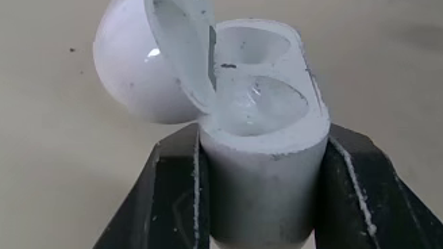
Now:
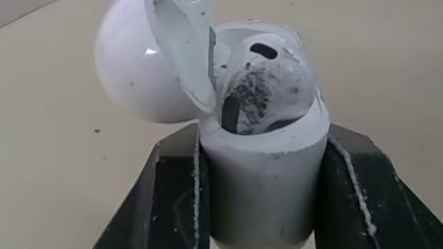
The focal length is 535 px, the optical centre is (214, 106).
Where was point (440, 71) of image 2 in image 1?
[393, 1]
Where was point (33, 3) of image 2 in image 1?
out of view
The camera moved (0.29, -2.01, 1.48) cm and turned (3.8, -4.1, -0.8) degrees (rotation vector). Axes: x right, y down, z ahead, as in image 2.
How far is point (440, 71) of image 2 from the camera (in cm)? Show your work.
Match in image 1: (393, 1)
Lens distortion: small
With the camera's turn undone = (393, 1) rotated by (-3.8, 4.1, 0.8) degrees = (436, 38)
Shift in y = 38 − 71 = -33 px
Pixels from centre = 38 − 106 = -68 px
Depth = (focal length × move down − pixels from centre × move ahead) ÷ shift = (535 × (-2.01) − (-68) × 1.48) ÷ (-33) = (-1075.35 − (-100.64)) ÷ (-33) = -974.71 ÷ (-33) = 29.5 cm
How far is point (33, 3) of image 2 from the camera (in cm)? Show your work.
Match in image 1: out of view, so can't triangulate
Depth ≈ 35.1 cm
